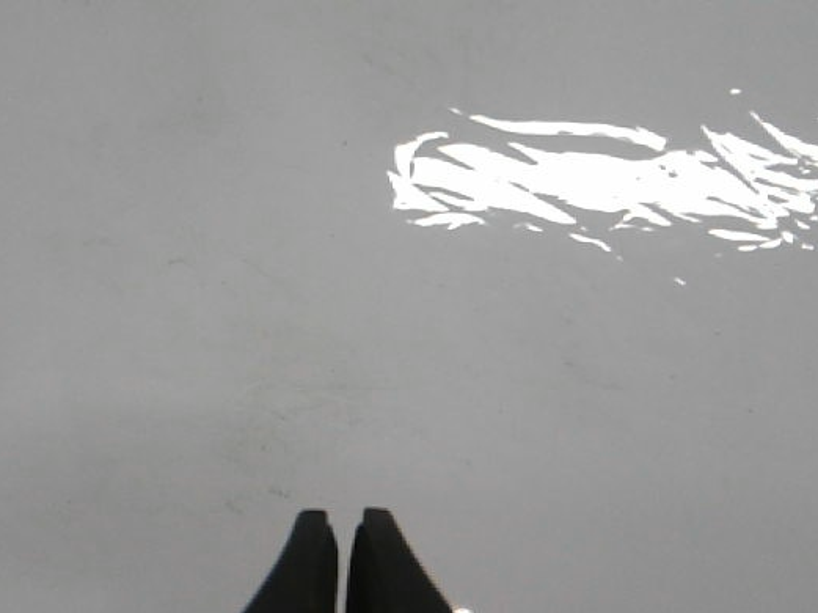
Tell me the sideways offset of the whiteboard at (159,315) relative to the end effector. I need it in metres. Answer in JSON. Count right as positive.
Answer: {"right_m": -0.049}
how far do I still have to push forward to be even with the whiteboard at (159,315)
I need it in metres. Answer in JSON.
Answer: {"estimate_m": 0.100}
